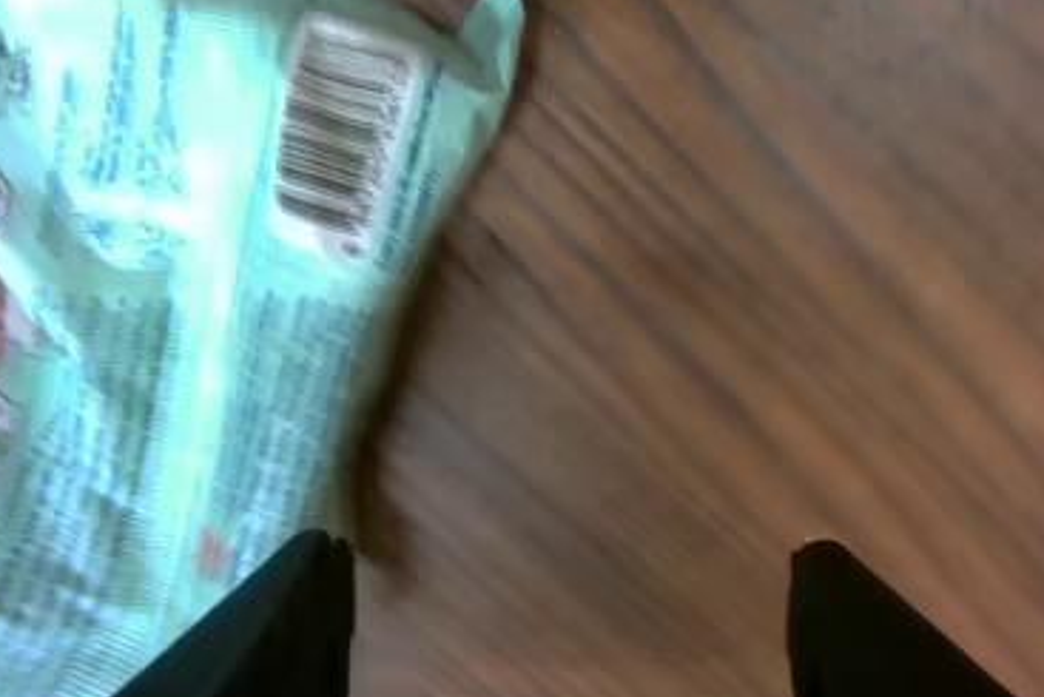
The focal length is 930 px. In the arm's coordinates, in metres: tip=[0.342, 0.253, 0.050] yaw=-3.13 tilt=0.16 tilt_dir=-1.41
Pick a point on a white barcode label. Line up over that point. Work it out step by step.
White barcode label: pixel (357, 75)
Going straight down, the gripper lands at: (602, 369)
Error right in the picture ≈ -0.030 m
Error up in the picture ≈ 0.048 m
Picture right, in the arm's axes = (cos(yaw), sin(yaw)) = (cos(-3.13), sin(-3.13)) = (-1.000, -0.012)
Picture up, in the arm's axes = (-sin(yaw), cos(yaw)) = (0.012, -1.000)
Move = error right × picture right + error up × picture up = -0.030 × (-1.000, -0.012) + 0.048 × (0.012, -1.000) = (0.031, -0.048) m
Goal = tip + move = (0.342, 0.253) + (0.031, -0.048) = (0.373, 0.205) m
Length of the move = √(0.031² + (-0.048)²) = 0.057 m
Lined up to begin with (within 0.02 m)? 0.057 ≥ 0.02, so no
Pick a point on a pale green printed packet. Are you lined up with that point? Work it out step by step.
Pale green printed packet: pixel (211, 123)
Going straight down, the gripper lands at: (602, 369)
Error right in the picture ≈ -0.049 m
Error up in the picture ≈ 0.043 m
Picture right, in the arm's axes = (cos(yaw), sin(yaw)) = (cos(-3.13), sin(-3.13)) = (-1.000, -0.012)
Picture up, in the arm's axes = (-sin(yaw), cos(yaw)) = (0.012, -1.000)
Move = error right × picture right + error up × picture up = -0.049 × (-1.000, -0.012) + 0.043 × (0.012, -1.000) = (0.050, -0.042) m
Goal = tip + move = (0.342, 0.253) + (0.050, -0.042) = (0.392, 0.211) m
Length of the move = √(0.050² + (-0.042)²) = 0.065 m
Lined up (within 0.02 m)? 0.065 ≥ 0.02, so no
